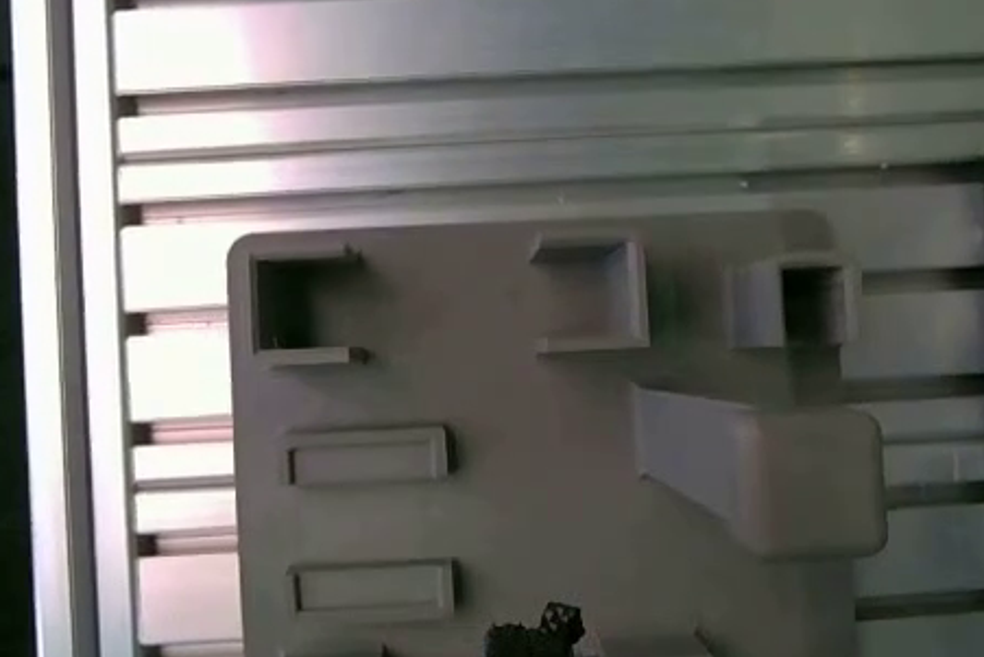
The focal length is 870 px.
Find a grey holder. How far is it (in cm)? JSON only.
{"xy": [790, 476], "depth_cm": 16.8}
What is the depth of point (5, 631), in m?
1.096
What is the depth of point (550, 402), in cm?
30.5
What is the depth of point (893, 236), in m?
0.317
